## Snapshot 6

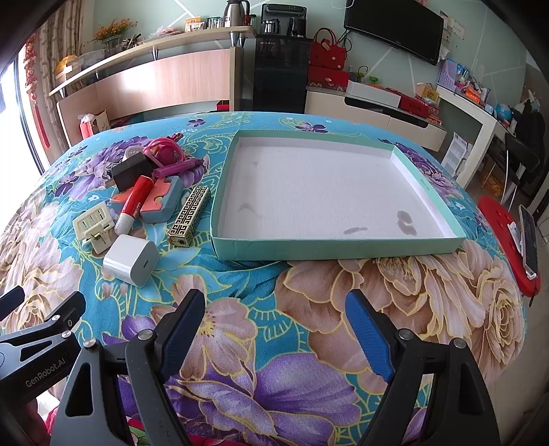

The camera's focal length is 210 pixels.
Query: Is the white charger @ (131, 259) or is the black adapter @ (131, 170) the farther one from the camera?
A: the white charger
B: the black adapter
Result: B: the black adapter
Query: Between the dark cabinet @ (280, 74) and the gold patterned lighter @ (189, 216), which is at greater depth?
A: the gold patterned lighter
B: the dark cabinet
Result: B: the dark cabinet
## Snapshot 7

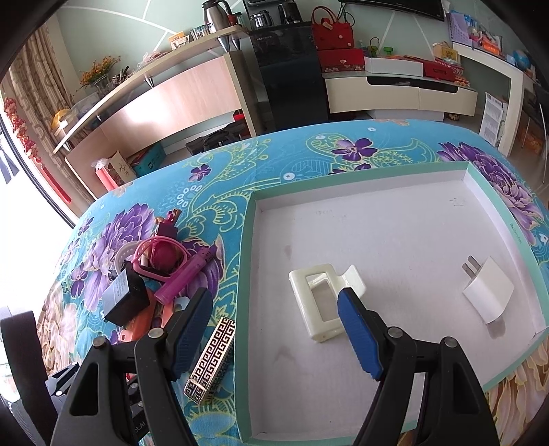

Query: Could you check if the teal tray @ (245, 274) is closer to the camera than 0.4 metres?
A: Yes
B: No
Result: A: Yes
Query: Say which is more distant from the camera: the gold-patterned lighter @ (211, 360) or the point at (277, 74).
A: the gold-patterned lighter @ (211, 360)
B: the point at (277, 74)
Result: B: the point at (277, 74)
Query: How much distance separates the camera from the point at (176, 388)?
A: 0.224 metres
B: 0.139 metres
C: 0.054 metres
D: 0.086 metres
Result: B: 0.139 metres
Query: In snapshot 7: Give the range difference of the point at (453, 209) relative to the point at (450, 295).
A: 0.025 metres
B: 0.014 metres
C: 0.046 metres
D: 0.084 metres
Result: C: 0.046 metres
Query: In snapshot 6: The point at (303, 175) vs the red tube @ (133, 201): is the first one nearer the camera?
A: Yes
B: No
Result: B: No
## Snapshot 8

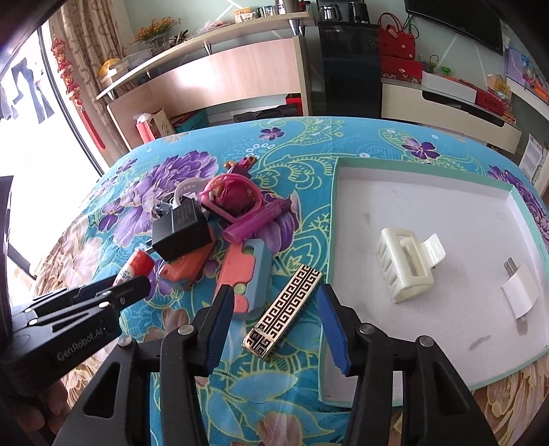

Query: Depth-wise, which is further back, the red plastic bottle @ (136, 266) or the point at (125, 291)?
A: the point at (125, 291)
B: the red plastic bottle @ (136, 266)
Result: B: the red plastic bottle @ (136, 266)
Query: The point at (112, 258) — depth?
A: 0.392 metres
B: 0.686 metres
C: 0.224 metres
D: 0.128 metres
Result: C: 0.224 metres
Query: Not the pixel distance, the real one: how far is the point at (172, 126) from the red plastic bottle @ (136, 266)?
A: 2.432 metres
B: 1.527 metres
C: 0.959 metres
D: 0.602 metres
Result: B: 1.527 metres
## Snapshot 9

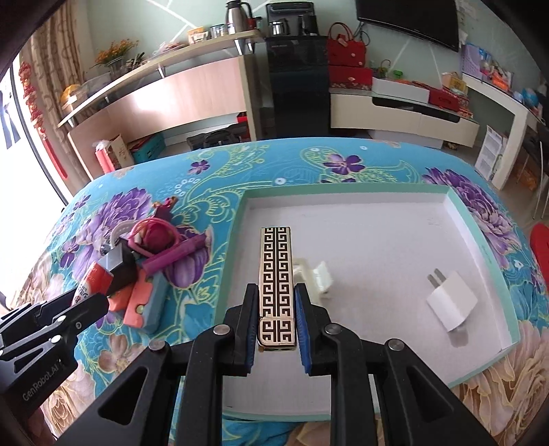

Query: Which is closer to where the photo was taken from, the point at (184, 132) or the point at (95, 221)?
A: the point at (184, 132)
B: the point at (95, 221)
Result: B: the point at (95, 221)
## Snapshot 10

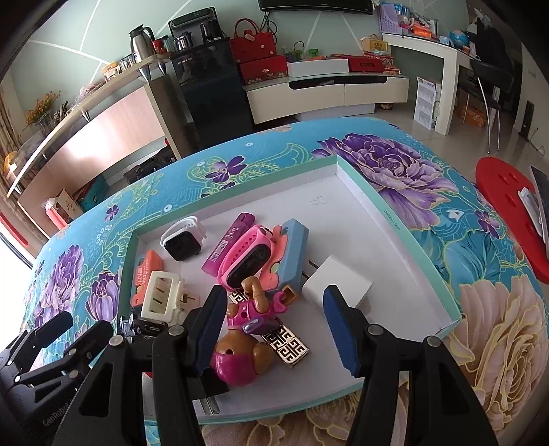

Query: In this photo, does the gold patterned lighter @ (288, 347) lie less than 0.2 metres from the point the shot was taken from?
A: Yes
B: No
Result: A: Yes
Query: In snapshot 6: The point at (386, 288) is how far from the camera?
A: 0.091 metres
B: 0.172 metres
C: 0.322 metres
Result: B: 0.172 metres
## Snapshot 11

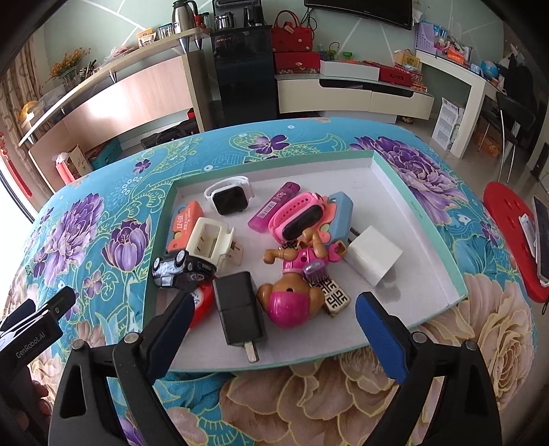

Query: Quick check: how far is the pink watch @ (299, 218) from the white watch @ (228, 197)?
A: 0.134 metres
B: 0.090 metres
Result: B: 0.090 metres
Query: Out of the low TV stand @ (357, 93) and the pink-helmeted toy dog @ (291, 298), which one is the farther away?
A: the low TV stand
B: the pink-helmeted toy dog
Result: A: the low TV stand
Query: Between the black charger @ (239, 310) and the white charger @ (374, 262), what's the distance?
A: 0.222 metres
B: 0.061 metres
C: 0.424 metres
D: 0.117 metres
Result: D: 0.117 metres
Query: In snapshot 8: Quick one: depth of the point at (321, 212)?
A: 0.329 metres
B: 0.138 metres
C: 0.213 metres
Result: C: 0.213 metres
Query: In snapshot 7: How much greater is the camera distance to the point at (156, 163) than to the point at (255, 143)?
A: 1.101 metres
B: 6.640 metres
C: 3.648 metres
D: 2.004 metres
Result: A: 1.101 metres
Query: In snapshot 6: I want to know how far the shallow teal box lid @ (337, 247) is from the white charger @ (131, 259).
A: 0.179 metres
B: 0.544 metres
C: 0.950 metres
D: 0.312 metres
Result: A: 0.179 metres
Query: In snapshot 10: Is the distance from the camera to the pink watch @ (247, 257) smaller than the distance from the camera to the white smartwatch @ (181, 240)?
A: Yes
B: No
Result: A: Yes
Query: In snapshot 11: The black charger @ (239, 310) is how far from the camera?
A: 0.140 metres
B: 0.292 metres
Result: A: 0.140 metres
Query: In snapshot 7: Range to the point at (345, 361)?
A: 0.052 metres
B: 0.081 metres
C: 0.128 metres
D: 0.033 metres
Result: C: 0.128 metres
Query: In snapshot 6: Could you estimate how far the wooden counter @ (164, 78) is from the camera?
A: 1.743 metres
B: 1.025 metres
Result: B: 1.025 metres
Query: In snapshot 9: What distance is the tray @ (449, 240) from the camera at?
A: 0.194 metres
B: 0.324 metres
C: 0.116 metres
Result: A: 0.194 metres
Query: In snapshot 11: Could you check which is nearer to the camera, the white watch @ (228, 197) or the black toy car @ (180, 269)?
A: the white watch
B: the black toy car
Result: B: the black toy car
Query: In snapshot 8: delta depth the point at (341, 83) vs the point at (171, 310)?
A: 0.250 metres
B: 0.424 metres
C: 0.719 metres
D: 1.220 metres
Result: C: 0.719 metres
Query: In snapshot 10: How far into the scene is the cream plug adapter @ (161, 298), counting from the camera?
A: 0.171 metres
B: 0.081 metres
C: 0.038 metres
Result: A: 0.171 metres
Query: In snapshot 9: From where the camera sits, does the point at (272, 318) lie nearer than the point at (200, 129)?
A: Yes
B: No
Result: A: Yes
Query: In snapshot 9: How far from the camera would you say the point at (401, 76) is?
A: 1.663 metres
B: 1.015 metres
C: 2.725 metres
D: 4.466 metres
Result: B: 1.015 metres
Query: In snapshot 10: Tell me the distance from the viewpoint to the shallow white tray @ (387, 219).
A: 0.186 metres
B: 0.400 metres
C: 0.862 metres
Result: A: 0.186 metres
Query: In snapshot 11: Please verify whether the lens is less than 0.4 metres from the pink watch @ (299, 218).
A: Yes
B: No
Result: A: Yes
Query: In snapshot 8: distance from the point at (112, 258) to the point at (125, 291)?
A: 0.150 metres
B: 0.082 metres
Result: A: 0.150 metres
